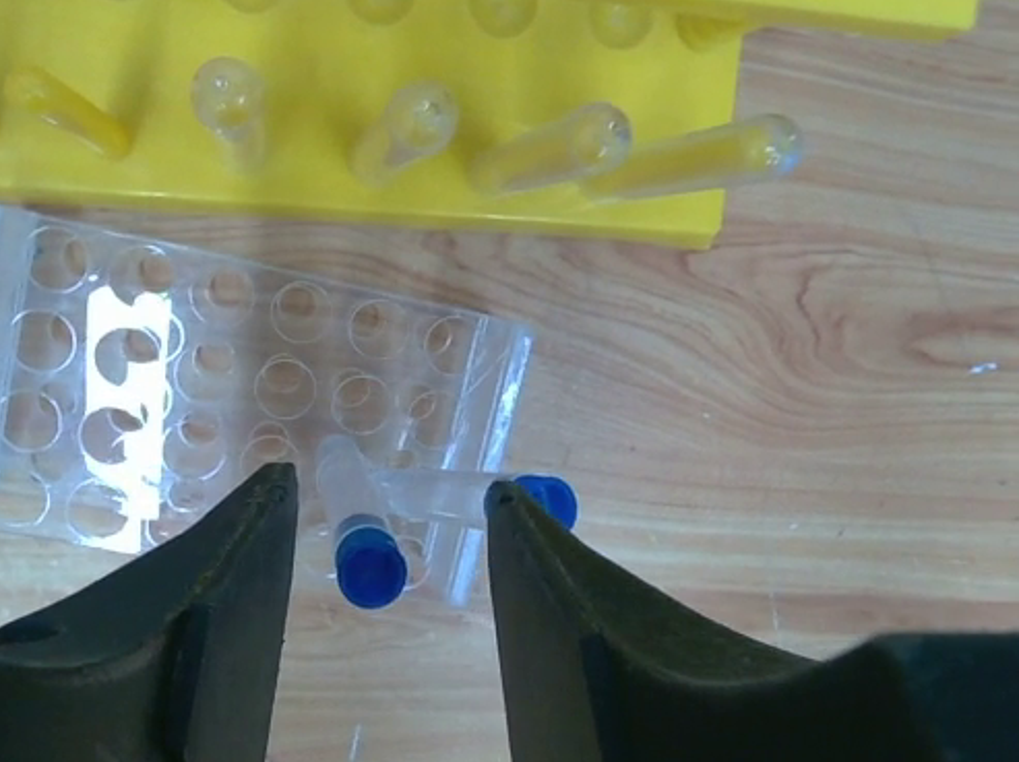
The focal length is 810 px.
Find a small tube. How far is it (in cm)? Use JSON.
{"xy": [579, 147], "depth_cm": 14.4}
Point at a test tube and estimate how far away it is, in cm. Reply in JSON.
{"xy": [755, 149], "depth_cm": 14.8}
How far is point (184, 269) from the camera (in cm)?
21.7
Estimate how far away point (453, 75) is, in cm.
20.6
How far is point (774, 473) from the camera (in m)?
0.254
